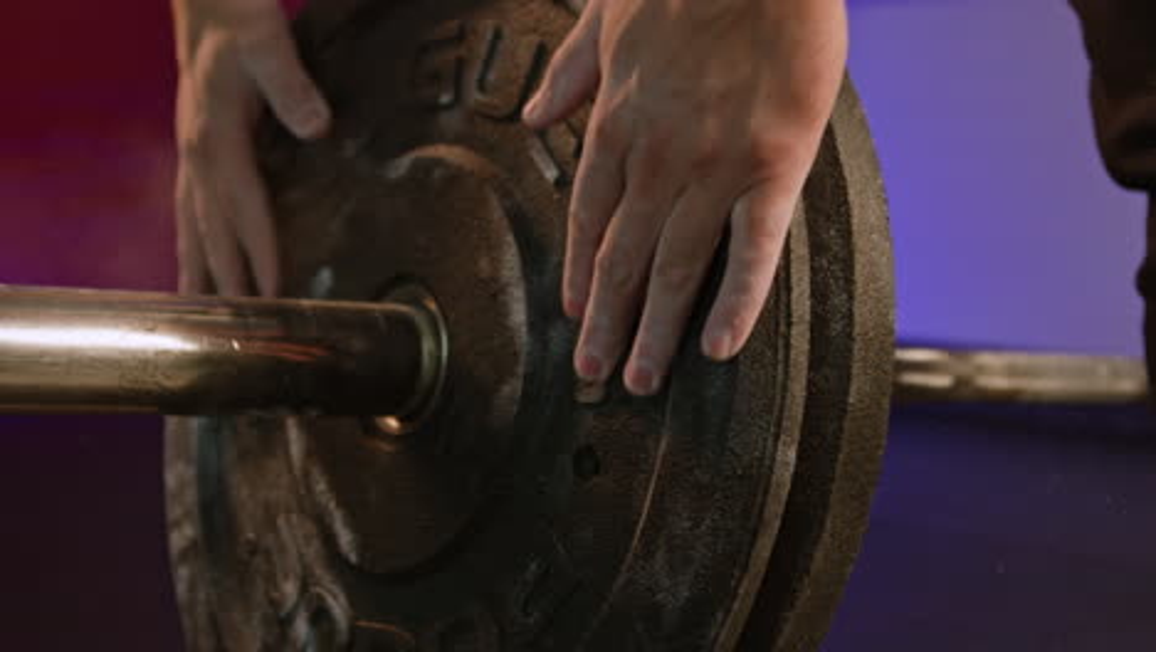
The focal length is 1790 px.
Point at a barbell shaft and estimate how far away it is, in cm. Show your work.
Position in the image: (1016, 376)
Edge pixels: (895, 374), (1147, 381)
Apparent size = √((1147 − 895)² + (381 − 374)²) = 252 px
Actual size ≈ 18.0 cm
Depth = focal length × actual size ÷ apparent size = 1790 × 18.0 ÷ 252 = 127.9 cm
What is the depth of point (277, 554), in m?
0.95
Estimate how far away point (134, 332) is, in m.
0.80
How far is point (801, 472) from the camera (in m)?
0.79
